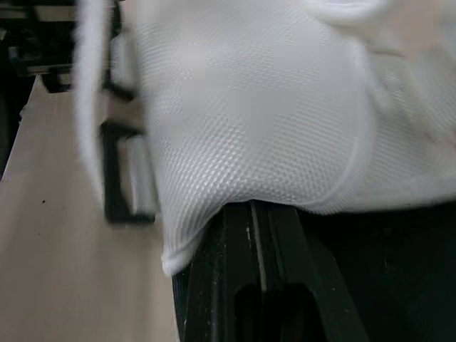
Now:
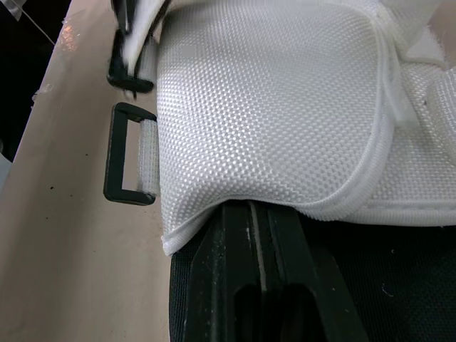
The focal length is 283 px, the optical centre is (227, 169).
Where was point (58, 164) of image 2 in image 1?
[48, 177]
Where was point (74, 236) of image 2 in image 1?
[67, 250]
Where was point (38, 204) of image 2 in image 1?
[28, 220]
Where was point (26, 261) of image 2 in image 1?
[18, 279]
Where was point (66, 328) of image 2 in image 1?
out of view
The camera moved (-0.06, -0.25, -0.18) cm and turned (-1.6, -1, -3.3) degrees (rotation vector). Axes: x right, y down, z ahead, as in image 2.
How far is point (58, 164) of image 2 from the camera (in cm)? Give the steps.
Same point in image 1: (48, 177)
Lens distortion: small
Corrected for the turn = (48, 177) rotated by (1.6, 1, 3.3) degrees = (55, 159)
Parallax in y = 159 − 164 = -5 px, too small to triangulate
Estimated depth ≈ 16.6 cm
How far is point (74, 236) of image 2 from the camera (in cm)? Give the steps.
Same point in image 1: (67, 250)
Lens distortion: small
Corrected for the turn = (67, 250) rotated by (1.6, 1, 3.3) degrees = (70, 232)
Parallax in x = 70 − 74 = -4 px, too small to triangulate
Estimated depth ≈ 13.6 cm
